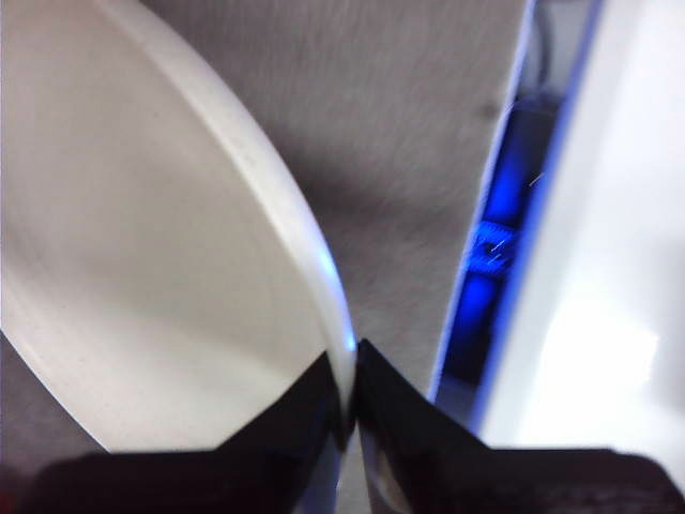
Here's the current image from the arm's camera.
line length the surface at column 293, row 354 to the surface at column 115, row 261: 7 centimetres
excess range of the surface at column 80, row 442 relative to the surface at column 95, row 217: 10 centimetres
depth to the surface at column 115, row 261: 17 centimetres
